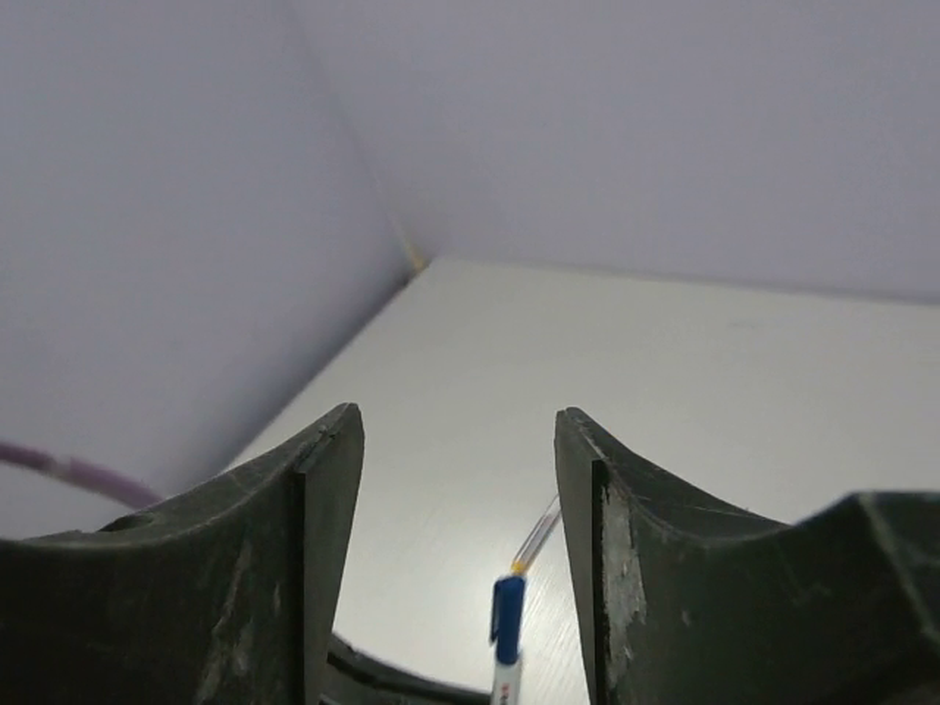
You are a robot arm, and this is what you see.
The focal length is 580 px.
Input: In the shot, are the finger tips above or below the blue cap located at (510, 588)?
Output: above
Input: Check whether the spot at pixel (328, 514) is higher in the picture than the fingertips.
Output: no
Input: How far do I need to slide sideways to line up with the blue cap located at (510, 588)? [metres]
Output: 0.017 m to the right
